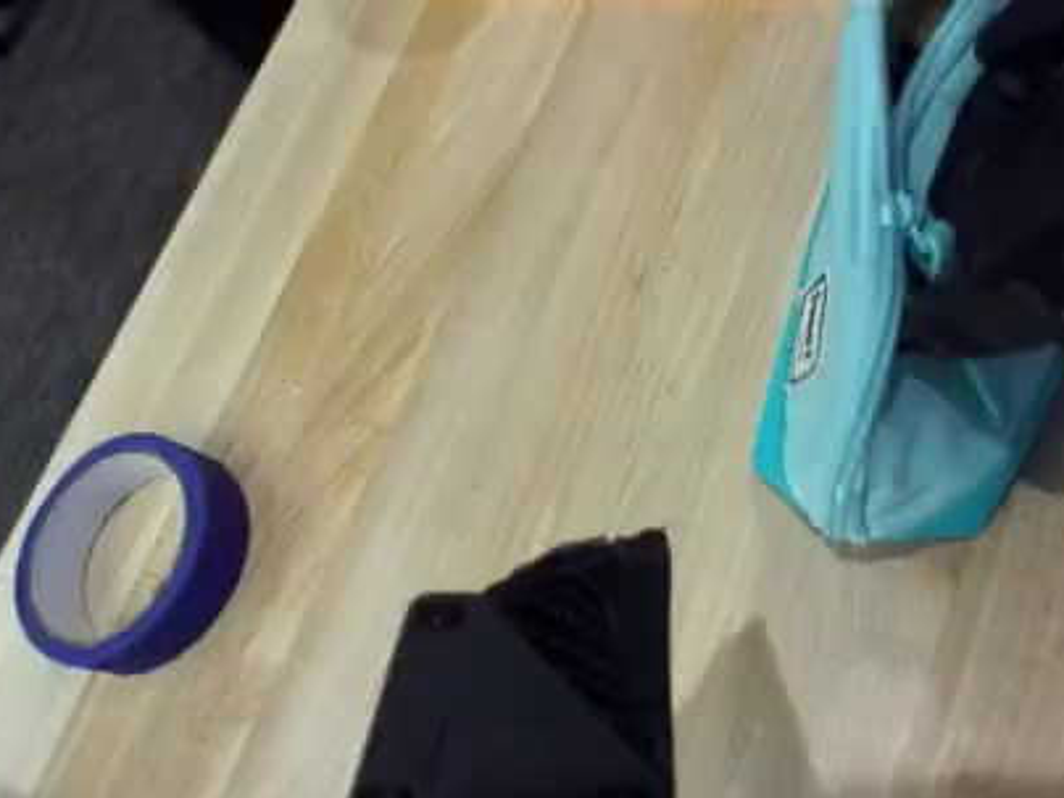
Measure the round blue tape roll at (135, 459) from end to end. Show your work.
Physical size ≈ 9.2 cm
Endpoints: (77, 665), (186, 449)
Size in the image = √((186 - 77)² + (665 - 449)²) = 242 px
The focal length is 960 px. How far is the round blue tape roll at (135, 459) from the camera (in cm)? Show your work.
Distance from the camera = focal length × physical size / size in the image = 960 × 9.2 / 242 = 36.5 cm
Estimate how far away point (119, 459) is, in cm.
40.1
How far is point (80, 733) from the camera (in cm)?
38.7
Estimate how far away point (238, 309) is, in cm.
43.8
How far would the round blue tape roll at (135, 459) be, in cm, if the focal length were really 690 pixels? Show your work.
Distance from the camera = focal length × physical size / size in the image = 690 × 9.2 / 242 = 26.2 cm
